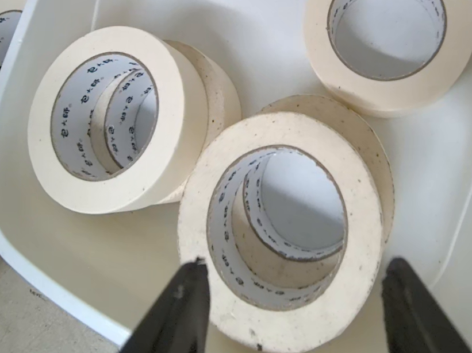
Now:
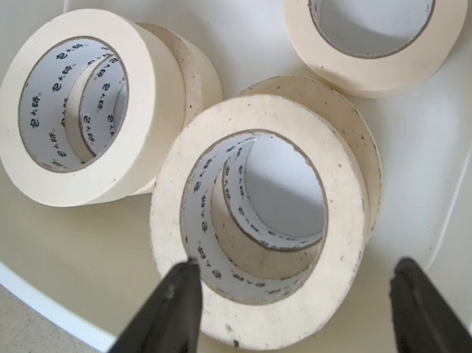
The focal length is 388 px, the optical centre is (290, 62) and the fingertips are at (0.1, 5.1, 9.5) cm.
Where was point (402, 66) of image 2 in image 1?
[414, 88]
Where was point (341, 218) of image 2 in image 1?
[360, 230]
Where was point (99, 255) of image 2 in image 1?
[123, 261]
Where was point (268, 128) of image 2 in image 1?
[291, 144]
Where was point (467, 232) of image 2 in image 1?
out of view
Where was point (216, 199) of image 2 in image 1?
[236, 210]
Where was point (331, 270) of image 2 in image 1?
[350, 279]
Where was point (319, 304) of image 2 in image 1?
[339, 311]
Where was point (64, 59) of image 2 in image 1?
[94, 72]
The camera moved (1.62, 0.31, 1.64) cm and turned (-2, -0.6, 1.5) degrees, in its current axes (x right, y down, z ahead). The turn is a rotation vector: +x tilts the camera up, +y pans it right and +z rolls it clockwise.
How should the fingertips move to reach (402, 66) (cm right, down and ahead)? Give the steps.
In image 1: (414, 88)
Lens distortion: small
Corrected for the turn = (414, 88) rotated by (2, 0.6, -1.5) degrees = (419, 71)
Disparity in x = 419 - 402 = 17 px
Pixels from centre = 419 - 290 = 129 px
Depth = (focal length * move right - pixels from centre * move ahead) / disparity = (388 * 1.62 - 129 * 1.64) / 17 = (628.56 - 211.56) / 17 = 417 / 17 = 24.5 cm
Right of the camera = (x - centre x) * depth / focal length = (402 - 290) * 24.5 / 388 = 7.1 cm
Down from the camera = (y - centre y) * depth / focal length = (66 - 62) * 24.5 / 388 = 0.3 cm
From the fingertips = (right, down, depth) - fingertips = (7.1, 0.3, 24.5) - (0.1, 5.1, 9.5) = (7.0, -4.8, 15.0) cm
Between the fingers? no
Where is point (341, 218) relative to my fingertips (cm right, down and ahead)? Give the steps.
In image 1: (360, 230)
Lens distortion: small
Corrected for the turn = (360, 230) rotated by (2, 0.6, -1.5) degrees = (367, 213)
Disparity in x = 367 - 341 = 26 px
Pixels from centre = 367 - 290 = 77 px
Depth = (focal length * move right - pixels from centre * move ahead) / disparity = (388 * 1.62 - 77 * 1.64) / 26 = (628.56 - 126.28) / 26 = 502.28 / 26 = 19.3 cm
Right of the camera ~ 2.5 cm
Down from the camera ~ 7.2 cm
From the fingertips = (right, down, depth) - fingertips = (2.5, 7.2, 19.3) - (0.1, 5.1, 9.5) = (2.4, 2.1, 9.8) cm
Between the fingers? no
